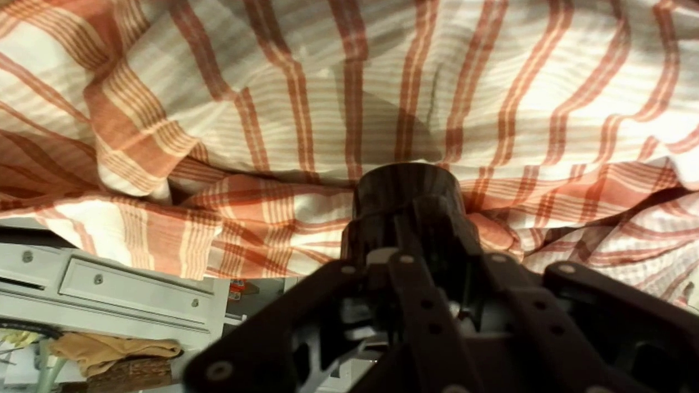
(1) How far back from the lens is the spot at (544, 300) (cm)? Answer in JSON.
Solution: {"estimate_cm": 9.8}
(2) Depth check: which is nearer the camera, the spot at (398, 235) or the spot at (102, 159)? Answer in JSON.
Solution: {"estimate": "spot at (398, 235)"}
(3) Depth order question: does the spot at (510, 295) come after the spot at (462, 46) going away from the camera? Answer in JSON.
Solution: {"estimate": false}
